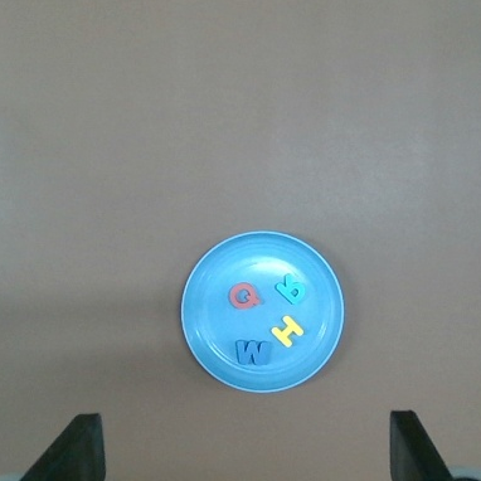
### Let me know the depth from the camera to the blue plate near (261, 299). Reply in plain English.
The range from the camera to the blue plate is 0.612 m.

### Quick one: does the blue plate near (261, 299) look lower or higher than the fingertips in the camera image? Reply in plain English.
In the camera image, the blue plate near (261, 299) appears higher than the fingertips.

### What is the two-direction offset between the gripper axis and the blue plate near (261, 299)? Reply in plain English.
The in-plane displacement from the gripper axis to the blue plate near (261, 299) amounts to 0.008 m to the left and 0.064 m down.

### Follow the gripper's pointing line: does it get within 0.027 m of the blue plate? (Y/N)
N

